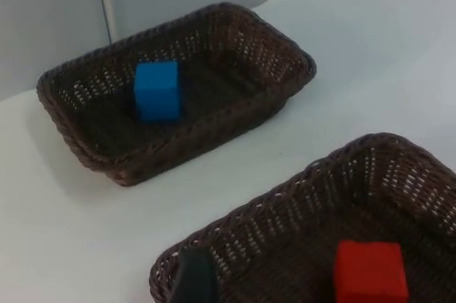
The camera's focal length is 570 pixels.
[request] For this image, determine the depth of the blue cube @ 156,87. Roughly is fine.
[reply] About 25 in from the camera.
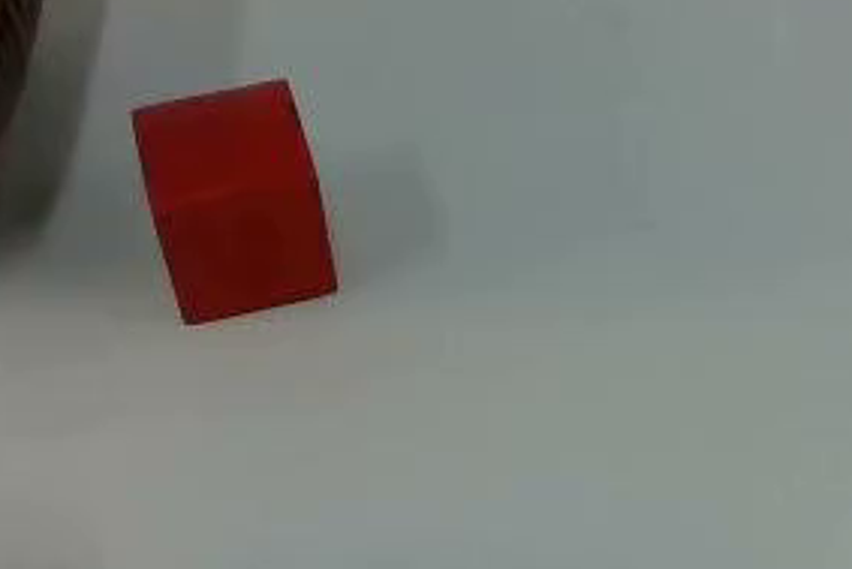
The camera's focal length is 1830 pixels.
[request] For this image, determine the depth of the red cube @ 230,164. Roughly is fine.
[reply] About 21 in from the camera.
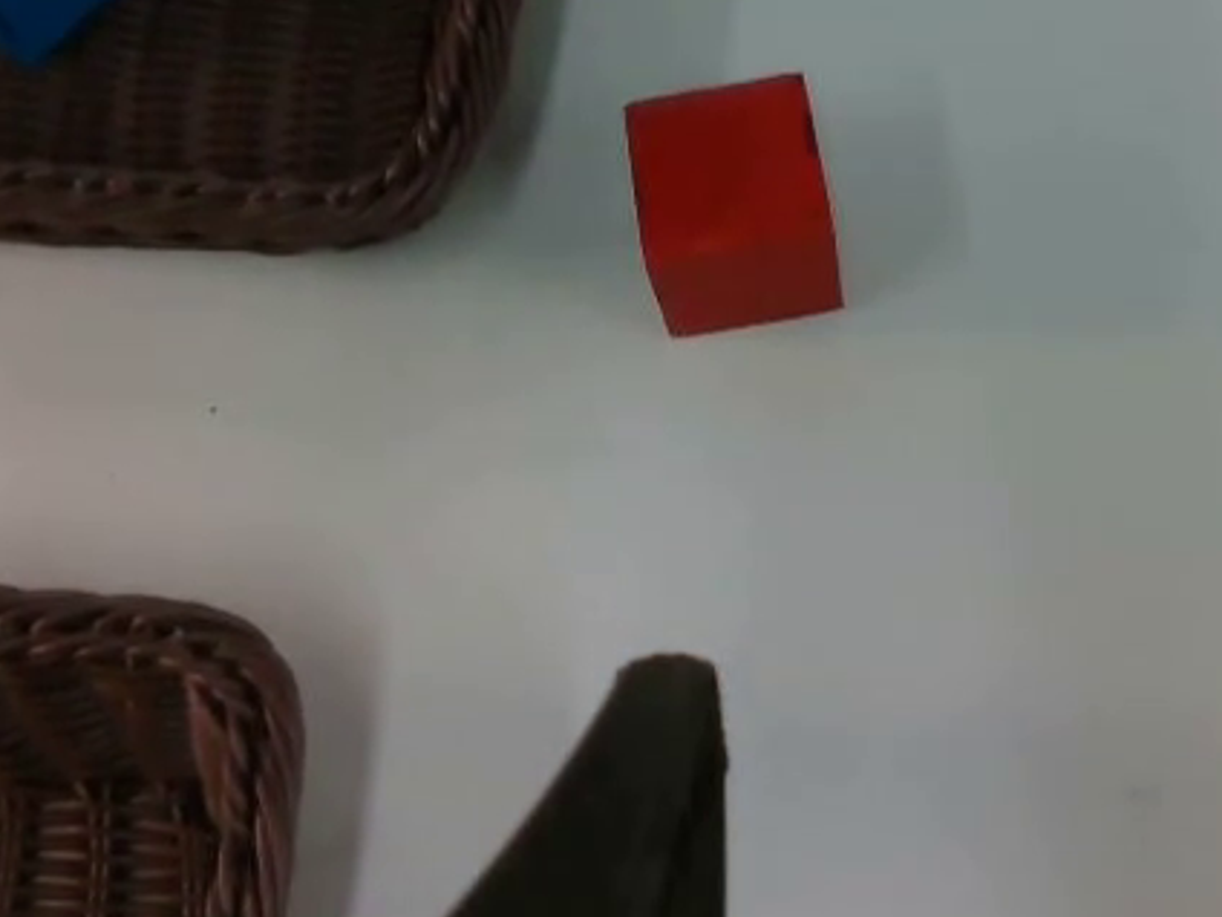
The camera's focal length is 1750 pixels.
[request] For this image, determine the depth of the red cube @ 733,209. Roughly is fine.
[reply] About 18 in from the camera.
